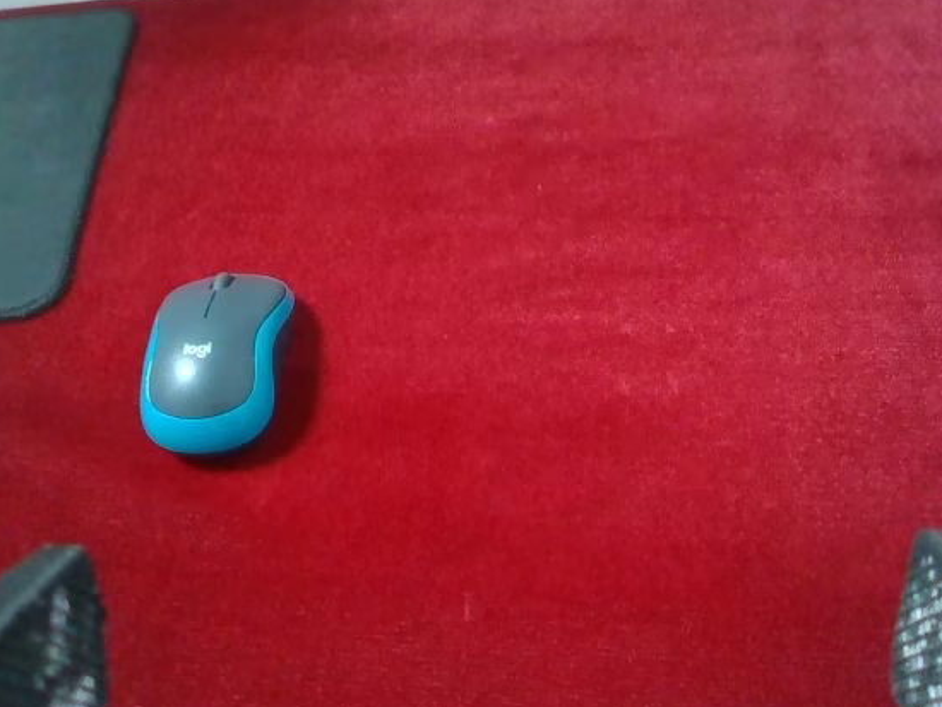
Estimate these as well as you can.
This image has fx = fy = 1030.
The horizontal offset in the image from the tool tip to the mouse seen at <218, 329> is 10.2 cm left.
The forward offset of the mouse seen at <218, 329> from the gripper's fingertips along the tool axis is 29.8 cm.
